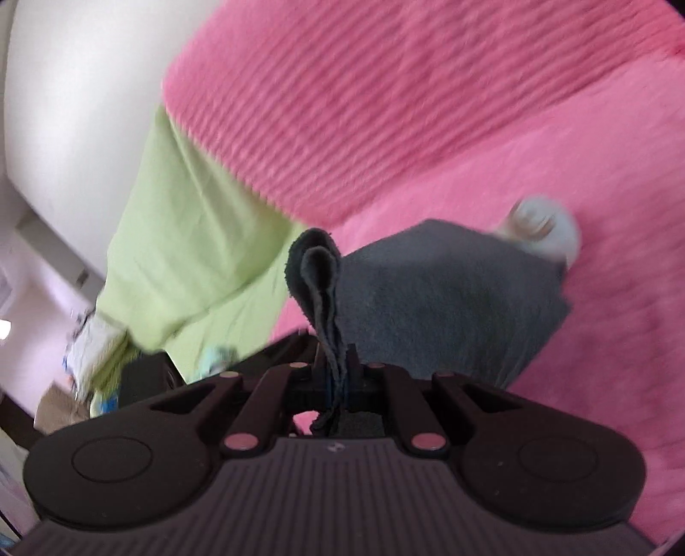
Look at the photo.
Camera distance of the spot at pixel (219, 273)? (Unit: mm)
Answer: 902
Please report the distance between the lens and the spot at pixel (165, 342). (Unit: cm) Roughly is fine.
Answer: 157
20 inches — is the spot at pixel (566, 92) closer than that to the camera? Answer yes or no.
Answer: yes
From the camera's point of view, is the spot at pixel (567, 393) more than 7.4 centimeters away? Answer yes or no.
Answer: yes
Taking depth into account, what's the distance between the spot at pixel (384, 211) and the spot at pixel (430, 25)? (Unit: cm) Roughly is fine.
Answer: 30
